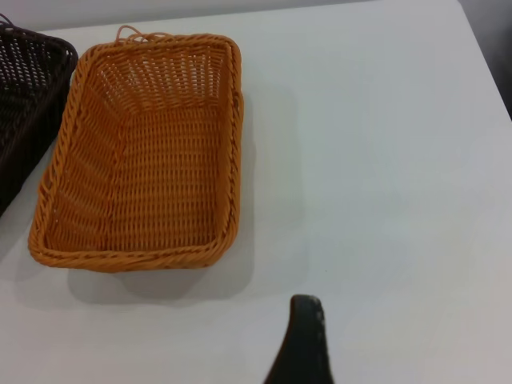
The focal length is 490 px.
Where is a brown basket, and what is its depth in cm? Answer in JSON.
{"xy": [144, 160], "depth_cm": 60.2}
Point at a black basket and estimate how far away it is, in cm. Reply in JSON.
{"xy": [28, 88], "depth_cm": 68.0}
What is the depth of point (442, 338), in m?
0.459
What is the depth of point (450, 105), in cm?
61.2
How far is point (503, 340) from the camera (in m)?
0.453
